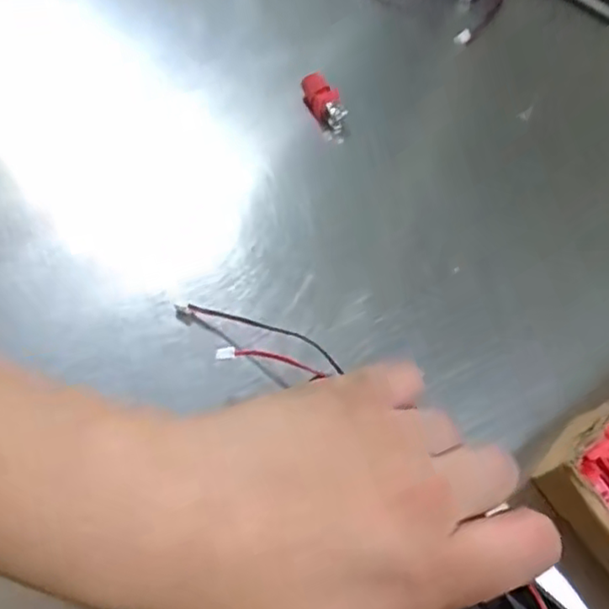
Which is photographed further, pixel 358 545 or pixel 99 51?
pixel 99 51

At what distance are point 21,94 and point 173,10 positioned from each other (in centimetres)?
19.0

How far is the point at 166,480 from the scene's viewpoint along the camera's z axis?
180 mm

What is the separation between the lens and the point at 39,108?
2.121ft

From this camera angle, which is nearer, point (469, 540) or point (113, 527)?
point (113, 527)

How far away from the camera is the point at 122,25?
550 mm

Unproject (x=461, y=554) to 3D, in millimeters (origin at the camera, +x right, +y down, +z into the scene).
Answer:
(50, 80, 202)

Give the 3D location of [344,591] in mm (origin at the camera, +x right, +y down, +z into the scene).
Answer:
(12, 86, 191)

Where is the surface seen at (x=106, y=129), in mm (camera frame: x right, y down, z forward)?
(-212, -187, 680)

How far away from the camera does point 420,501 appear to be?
20.4cm

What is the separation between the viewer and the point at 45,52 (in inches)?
22.69

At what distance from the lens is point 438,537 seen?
7.93 inches

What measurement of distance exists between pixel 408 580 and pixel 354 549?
0.021m

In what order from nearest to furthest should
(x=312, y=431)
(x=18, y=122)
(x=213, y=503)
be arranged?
1. (x=213, y=503)
2. (x=312, y=431)
3. (x=18, y=122)

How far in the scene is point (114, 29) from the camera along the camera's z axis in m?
0.531

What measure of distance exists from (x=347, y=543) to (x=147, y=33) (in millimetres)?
501

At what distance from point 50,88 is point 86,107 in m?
0.049

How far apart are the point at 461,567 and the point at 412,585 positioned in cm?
1.7

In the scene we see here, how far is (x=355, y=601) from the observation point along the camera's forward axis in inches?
7.57

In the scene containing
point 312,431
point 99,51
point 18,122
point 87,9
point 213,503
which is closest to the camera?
point 213,503

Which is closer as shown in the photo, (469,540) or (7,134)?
(469,540)

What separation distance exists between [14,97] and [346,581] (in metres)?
0.624

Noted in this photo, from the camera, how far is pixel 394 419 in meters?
0.223
